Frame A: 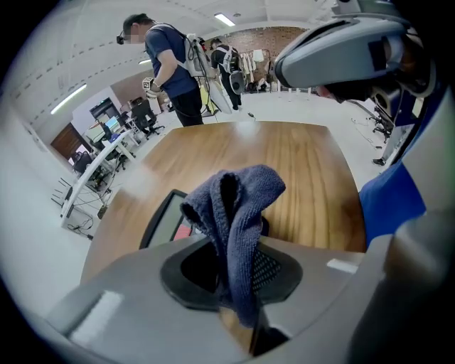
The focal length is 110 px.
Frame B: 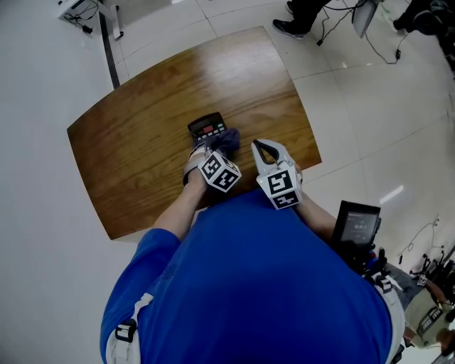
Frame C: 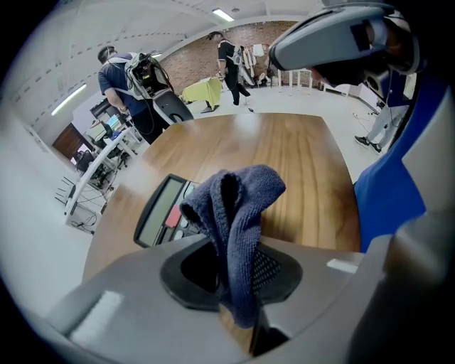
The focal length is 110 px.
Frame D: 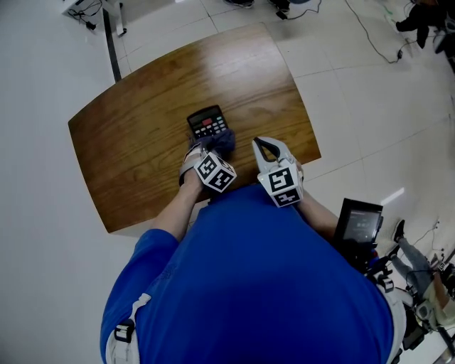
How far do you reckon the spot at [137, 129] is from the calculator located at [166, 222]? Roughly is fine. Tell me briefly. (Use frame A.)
About 443 cm.

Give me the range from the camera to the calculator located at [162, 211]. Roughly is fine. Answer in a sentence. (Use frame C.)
It's roughly 13 cm from the lens.

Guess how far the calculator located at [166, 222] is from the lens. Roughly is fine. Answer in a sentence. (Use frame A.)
It's about 13 cm away.

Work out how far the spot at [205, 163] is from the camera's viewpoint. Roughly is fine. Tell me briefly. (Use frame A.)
24 cm or so.

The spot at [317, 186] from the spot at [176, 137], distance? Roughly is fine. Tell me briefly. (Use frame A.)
roughly 45 cm

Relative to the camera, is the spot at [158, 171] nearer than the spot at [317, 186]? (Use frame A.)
no

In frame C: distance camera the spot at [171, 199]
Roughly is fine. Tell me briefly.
14 cm, roughly.

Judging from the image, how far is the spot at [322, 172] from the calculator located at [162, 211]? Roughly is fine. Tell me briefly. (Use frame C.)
Straight line: 25 cm.

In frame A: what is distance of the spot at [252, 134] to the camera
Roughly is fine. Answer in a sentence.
I'd estimate 27 cm.

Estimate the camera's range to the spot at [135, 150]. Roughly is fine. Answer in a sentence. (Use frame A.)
The camera is 251 cm from the spot at [135, 150].

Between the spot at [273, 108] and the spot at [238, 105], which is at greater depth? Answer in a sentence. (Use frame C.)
The more distant is the spot at [238, 105].

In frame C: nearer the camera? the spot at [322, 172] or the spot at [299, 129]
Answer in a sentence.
It's the spot at [322, 172].

